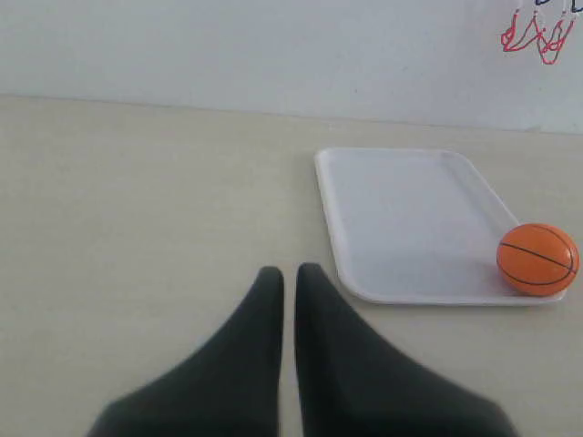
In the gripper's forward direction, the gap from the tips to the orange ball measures 225 mm.
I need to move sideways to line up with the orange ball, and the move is 199 mm to the right.
